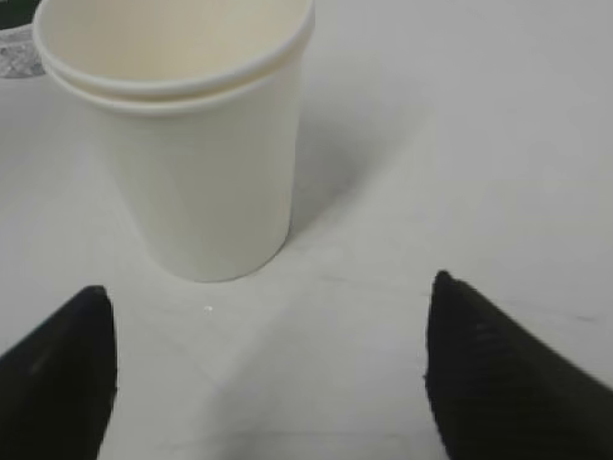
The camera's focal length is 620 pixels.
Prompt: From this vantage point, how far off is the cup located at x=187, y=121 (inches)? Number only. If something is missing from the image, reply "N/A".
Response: 5.7

